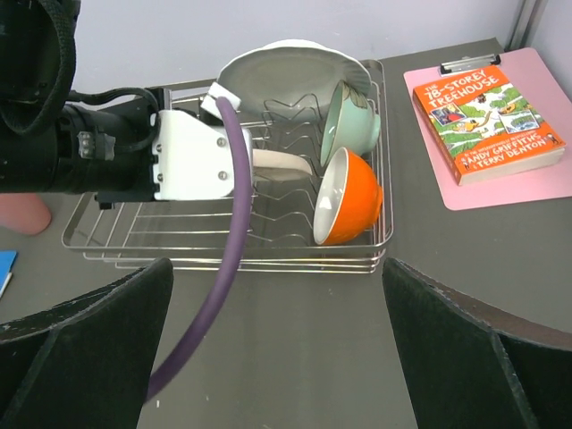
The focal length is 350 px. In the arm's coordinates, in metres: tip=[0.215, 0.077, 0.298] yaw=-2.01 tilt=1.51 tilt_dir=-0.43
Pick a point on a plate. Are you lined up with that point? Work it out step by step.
Plate: at (287, 78)
Going straight down, the gripper lands at: (339, 390)
Error right in the image ≈ -0.019 m
Error up in the image ≈ 0.338 m
Image right, in the arm's axes = (cos(yaw), sin(yaw)) = (cos(-2.01), sin(-2.01)) = (-0.425, -0.905)
Image up, in the arm's axes = (-sin(yaw), cos(yaw)) = (0.905, -0.425)
Move = error right × image right + error up × image up = -0.019 × (-0.425, -0.905) + 0.338 × (0.905, -0.425) = (0.314, -0.126) m
New position = tip + move = (0.215, 0.077) + (0.314, -0.126) = (0.529, -0.049) m
Length of the move = √(0.314² + (-0.126)²) = 0.338 m
Lined up (within 0.02 m)? 0.338 ≥ 0.02, so no
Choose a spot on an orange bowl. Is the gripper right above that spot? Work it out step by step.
Orange bowl: at (350, 196)
Going straight down, the gripper lands at: (339, 390)
Error right in the image ≈ 0.038 m
Error up in the image ≈ 0.156 m
Image right, in the arm's axes = (cos(yaw), sin(yaw)) = (cos(-2.01), sin(-2.01)) = (-0.425, -0.905)
Image up, in the arm's axes = (-sin(yaw), cos(yaw)) = (0.905, -0.425)
Move = error right × image right + error up × image up = 0.038 × (-0.425, -0.905) + 0.156 × (0.905, -0.425) = (0.125, -0.101) m
New position = tip + move = (0.215, 0.077) + (0.125, -0.101) = (0.340, -0.024) m
Length of the move = √(0.125² + (-0.101)²) = 0.161 m
Lined up (within 0.02 m)? 0.161 ≥ 0.02, so no
